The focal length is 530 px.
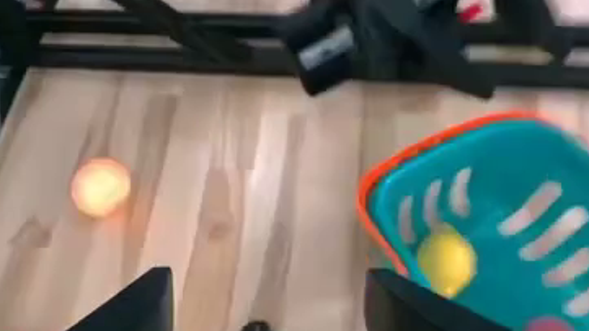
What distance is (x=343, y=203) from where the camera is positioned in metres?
0.483

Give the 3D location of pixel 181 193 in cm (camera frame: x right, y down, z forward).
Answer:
(-10.6, 2.6, 48.9)

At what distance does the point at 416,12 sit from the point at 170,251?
28.4 centimetres

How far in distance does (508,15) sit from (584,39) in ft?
1.035

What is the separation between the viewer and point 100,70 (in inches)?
22.55

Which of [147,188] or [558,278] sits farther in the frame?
[147,188]

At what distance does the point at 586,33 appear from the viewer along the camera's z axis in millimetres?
562

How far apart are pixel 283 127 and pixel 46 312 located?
0.277 m

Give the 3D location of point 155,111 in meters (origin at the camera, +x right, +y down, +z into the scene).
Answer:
(-0.144, -0.055, 0.541)

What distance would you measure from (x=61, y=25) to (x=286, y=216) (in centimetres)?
34.9

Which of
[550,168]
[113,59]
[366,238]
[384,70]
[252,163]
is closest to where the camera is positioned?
[384,70]

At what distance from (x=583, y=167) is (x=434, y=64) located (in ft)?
0.552

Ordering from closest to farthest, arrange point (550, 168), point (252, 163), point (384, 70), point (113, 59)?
1. point (384, 70)
2. point (550, 168)
3. point (252, 163)
4. point (113, 59)

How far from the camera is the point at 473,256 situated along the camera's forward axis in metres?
0.422

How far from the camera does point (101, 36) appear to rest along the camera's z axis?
590 millimetres

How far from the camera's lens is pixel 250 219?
474 millimetres

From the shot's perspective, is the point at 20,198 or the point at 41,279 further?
the point at 20,198

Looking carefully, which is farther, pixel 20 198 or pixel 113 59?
pixel 113 59

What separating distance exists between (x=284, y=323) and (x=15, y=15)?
411 millimetres

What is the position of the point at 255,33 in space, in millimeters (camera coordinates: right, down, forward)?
(-44, -141, 576)

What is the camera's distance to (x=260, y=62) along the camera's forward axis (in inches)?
21.90

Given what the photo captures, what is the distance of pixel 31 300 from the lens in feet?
1.417

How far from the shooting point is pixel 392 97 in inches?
21.55
